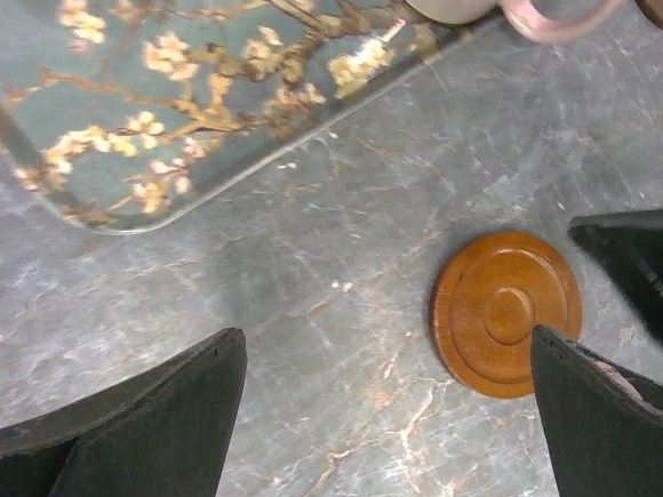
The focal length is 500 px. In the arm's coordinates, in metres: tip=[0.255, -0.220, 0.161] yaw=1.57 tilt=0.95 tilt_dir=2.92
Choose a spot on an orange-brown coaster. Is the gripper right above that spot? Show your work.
Orange-brown coaster: at (506, 290)
Spot straight below the gripper: (311, 314)
Error right in the picture: about 0.127 m
Error up in the picture: about 0.013 m
Picture right, in the arm's axes = (cos(yaw), sin(yaw)) = (cos(1.57), sin(1.57)) = (0.001, 1.000)
Picture up, in the arm's axes = (-sin(yaw), cos(yaw)) = (-1.000, 0.001)
Move = error right * picture right + error up * picture up = 0.127 * (0.001, 1.000) + 0.013 * (-1.000, 0.001) = (-0.013, 0.127) m
Target = tip + move = (0.255, -0.220) + (-0.013, 0.127) = (0.242, -0.093) m
Length of the move = sqrt((-0.013)^2 + 0.127^2) = 0.128 m
Lined up (within 0.02 m)? 0.128 >= 0.02, so no
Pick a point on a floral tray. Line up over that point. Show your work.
Floral tray: at (143, 97)
Spot straight below the gripper: (311, 314)
Error right in the picture: about -0.091 m
Error up in the picture: about 0.117 m
Picture right, in the arm's axes = (cos(yaw), sin(yaw)) = (cos(1.57), sin(1.57)) = (0.001, 1.000)
Picture up, in the arm's axes = (-sin(yaw), cos(yaw)) = (-1.000, 0.001)
Move = error right * picture right + error up * picture up = -0.091 * (0.001, 1.000) + 0.117 * (-1.000, 0.001) = (-0.117, -0.091) m
Target = tip + move = (0.255, -0.220) + (-0.117, -0.091) = (0.138, -0.311) m
Length of the move = sqrt((-0.117)^2 + (-0.091)^2) = 0.148 m
Lined up before moving (within 0.02 m)? 0.148 >= 0.02, so no
